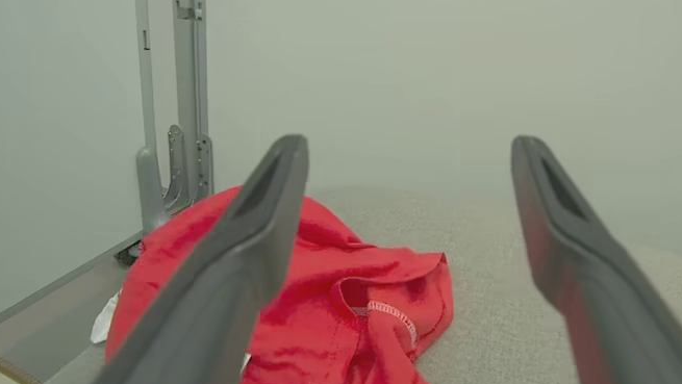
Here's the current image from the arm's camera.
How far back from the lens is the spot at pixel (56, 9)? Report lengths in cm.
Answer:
Roughly 73.4 cm.
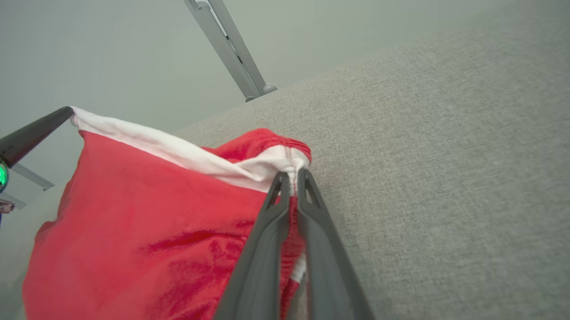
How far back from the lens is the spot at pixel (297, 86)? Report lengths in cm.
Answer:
Roughly 26.8 cm.
